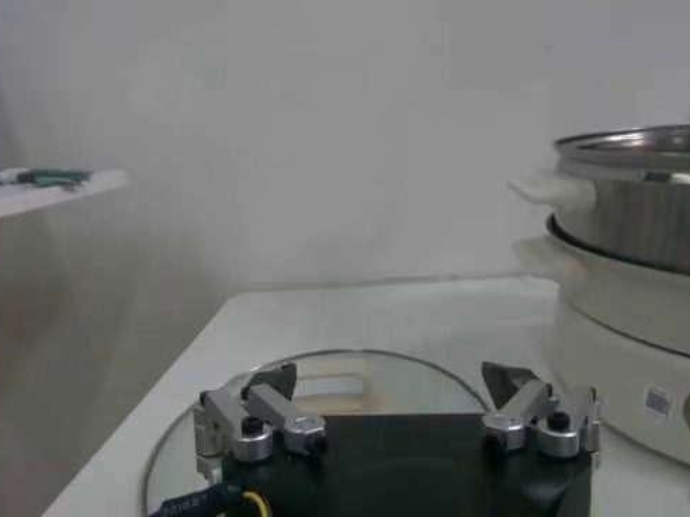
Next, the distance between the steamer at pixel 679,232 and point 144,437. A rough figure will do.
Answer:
~44 centimeters.
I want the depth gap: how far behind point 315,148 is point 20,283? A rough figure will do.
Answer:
~11 centimeters.
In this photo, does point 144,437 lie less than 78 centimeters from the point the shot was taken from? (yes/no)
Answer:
Yes.
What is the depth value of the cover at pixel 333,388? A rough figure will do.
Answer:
~37 centimeters.
